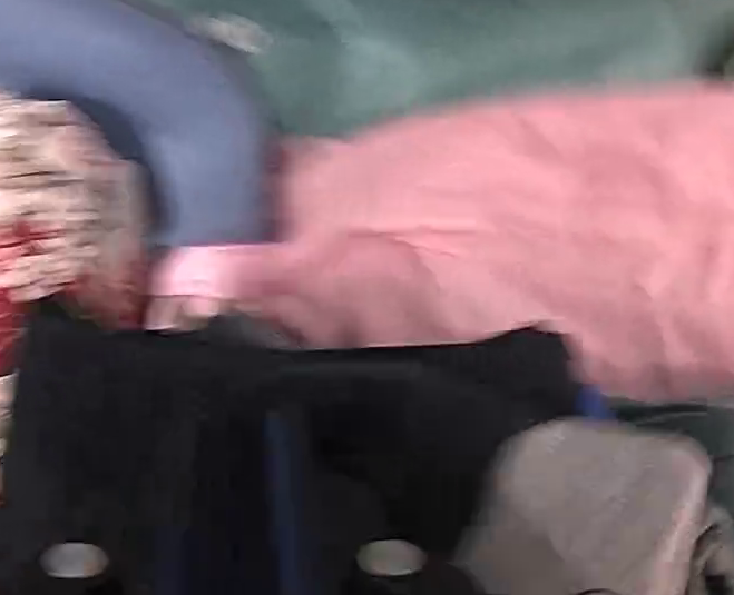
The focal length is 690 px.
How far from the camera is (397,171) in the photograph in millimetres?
305

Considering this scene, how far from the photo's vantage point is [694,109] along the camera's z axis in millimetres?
229

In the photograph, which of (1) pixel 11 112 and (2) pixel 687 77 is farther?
(1) pixel 11 112

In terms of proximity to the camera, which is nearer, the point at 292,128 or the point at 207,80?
the point at 207,80

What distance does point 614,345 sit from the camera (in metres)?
0.23

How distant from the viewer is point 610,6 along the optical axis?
252mm

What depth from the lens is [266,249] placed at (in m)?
0.34

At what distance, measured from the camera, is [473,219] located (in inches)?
10.90

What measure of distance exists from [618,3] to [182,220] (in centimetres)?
25.6

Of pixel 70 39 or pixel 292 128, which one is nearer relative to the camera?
pixel 70 39

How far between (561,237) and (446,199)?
0.06m

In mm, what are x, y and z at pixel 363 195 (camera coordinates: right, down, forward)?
(-1, -46, 310)

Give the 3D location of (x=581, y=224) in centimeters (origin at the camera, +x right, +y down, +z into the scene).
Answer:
(8.2, -2.6, 25.1)

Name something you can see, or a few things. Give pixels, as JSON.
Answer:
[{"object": "pants", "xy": [245, 409]}, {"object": "grey folded garment", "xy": [602, 521]}]

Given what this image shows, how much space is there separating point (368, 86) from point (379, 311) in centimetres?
12.8

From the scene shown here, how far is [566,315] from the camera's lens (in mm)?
248

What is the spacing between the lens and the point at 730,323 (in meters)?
0.21

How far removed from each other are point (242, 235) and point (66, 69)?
13.1 cm
